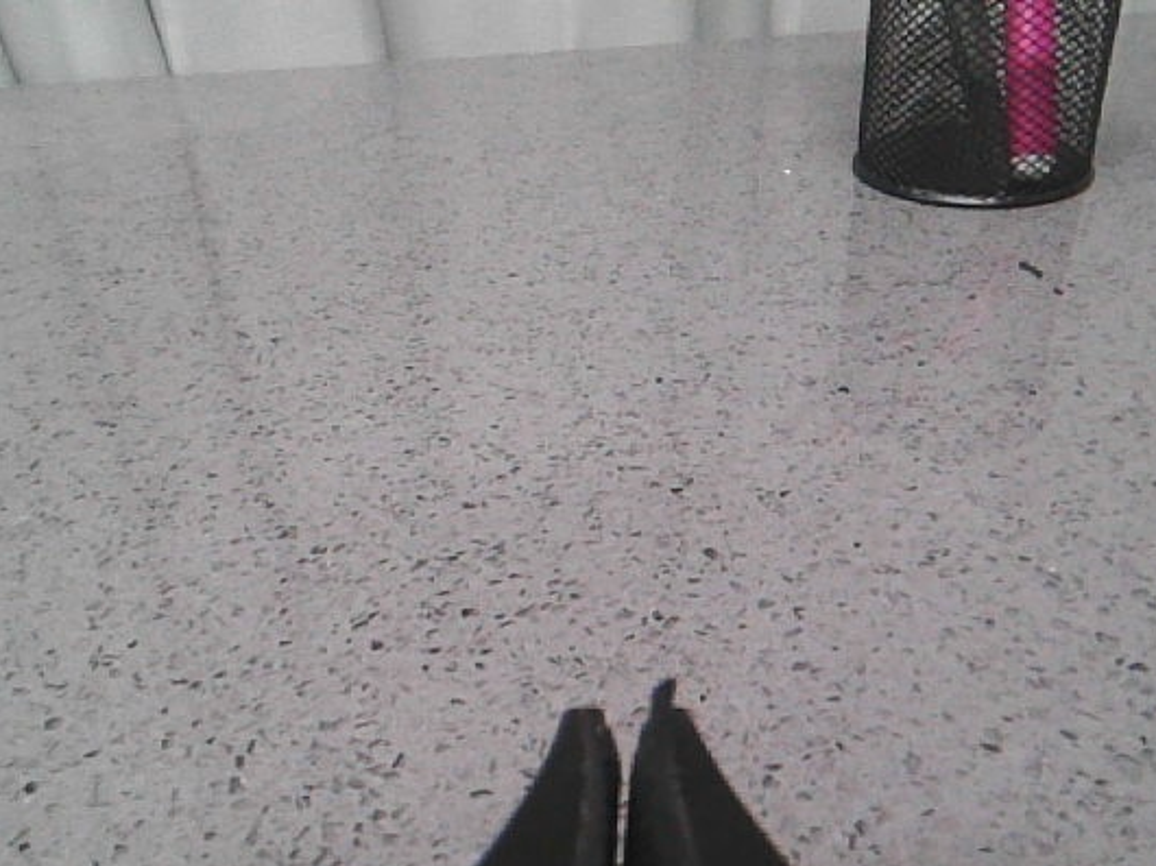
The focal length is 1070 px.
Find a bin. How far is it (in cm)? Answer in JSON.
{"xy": [989, 112], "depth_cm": 34.7}
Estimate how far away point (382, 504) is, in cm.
23.3
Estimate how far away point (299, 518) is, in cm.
23.0
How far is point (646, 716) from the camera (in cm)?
18.0
